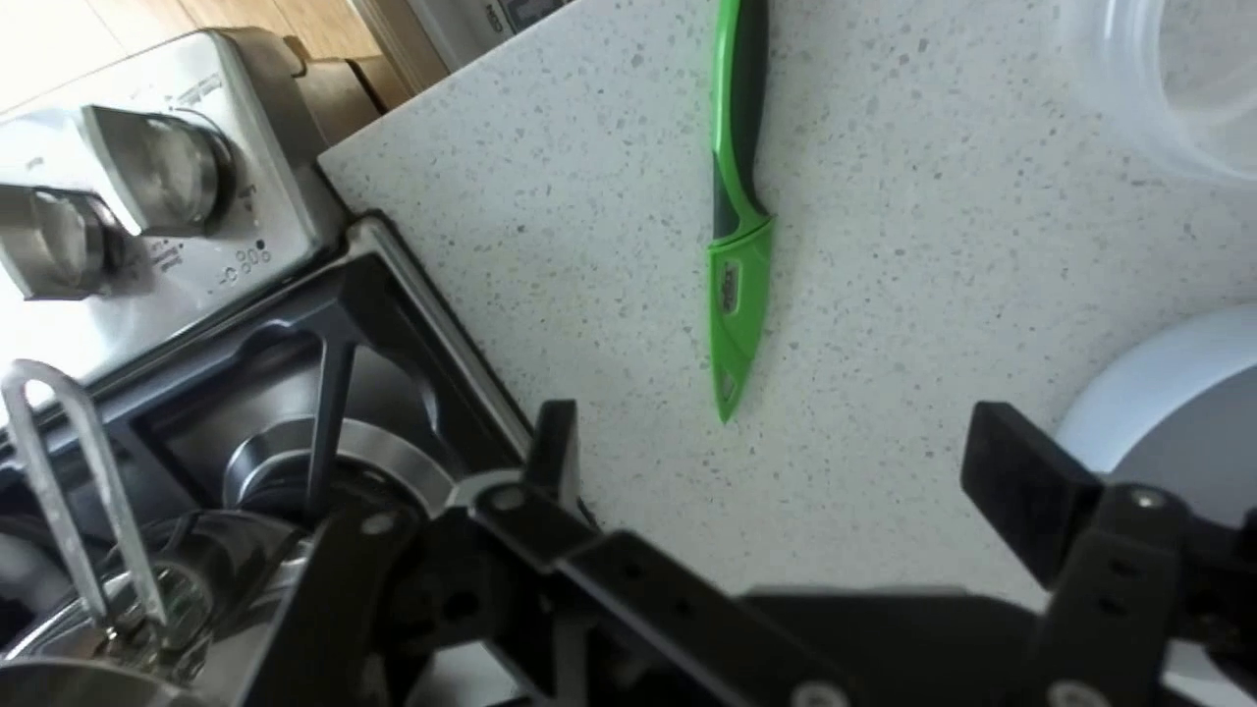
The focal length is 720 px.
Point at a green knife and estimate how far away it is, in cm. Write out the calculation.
Location: (744, 97)
Opposite edges: (714, 210), (767, 212)
Size in the image = √((767 − 714)² + (212 − 210)²) = 53 px
True size ≈ 2.3 cm
Depth = focal length × true size / size in the image = 720 × 2.3 / 53 = 31.2 cm
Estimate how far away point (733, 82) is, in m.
0.28
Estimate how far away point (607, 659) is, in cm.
10.0
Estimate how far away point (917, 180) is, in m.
0.30
